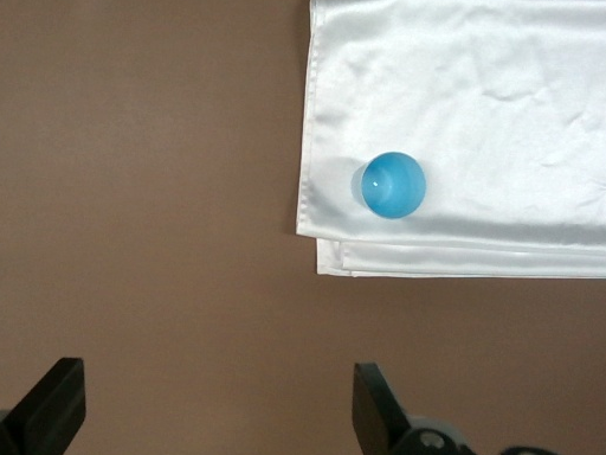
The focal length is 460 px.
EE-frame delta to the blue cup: 0.175 metres right, 0.060 metres up, 0.372 metres forward.
